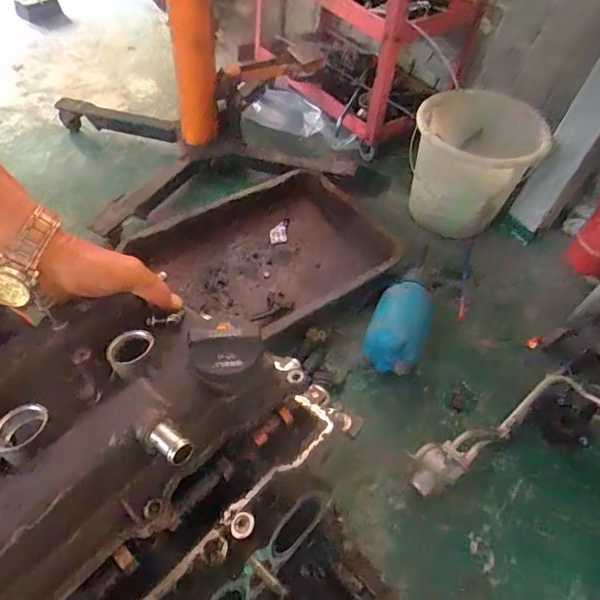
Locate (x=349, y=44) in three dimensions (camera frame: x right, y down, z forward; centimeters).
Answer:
(19.2, -98.7, 171.4)

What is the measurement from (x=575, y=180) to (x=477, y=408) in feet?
2.408

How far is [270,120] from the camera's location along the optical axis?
1.626m

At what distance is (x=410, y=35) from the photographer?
4.276ft

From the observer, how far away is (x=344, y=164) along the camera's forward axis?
132.0cm

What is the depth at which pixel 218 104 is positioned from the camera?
131.4cm

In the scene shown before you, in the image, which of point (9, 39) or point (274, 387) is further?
point (9, 39)

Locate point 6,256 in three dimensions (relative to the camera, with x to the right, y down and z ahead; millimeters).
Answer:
(-206, -31, 312)

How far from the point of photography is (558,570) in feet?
2.553

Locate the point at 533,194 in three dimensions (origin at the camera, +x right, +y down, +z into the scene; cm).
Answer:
(67.0, -30.3, 127.4)

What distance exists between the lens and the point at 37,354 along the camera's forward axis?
1.080 ft

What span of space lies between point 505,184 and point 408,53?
57.8cm

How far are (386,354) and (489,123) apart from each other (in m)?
0.785

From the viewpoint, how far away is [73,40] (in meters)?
1.813

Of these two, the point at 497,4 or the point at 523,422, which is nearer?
the point at 523,422

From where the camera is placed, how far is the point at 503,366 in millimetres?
1020

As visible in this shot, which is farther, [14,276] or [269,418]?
[269,418]

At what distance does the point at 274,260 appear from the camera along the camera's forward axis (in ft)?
4.001

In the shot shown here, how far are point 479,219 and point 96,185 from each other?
45.74 inches

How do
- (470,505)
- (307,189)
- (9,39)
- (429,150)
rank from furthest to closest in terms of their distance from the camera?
1. (9,39)
2. (307,189)
3. (429,150)
4. (470,505)

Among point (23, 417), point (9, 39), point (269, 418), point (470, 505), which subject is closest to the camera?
point (23, 417)

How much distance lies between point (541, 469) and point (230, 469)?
0.793 meters

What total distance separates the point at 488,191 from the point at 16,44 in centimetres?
182.6
